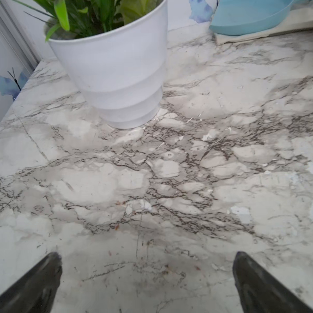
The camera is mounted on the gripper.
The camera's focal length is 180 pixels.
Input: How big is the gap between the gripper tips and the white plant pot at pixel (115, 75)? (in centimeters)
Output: around 14.8 cm
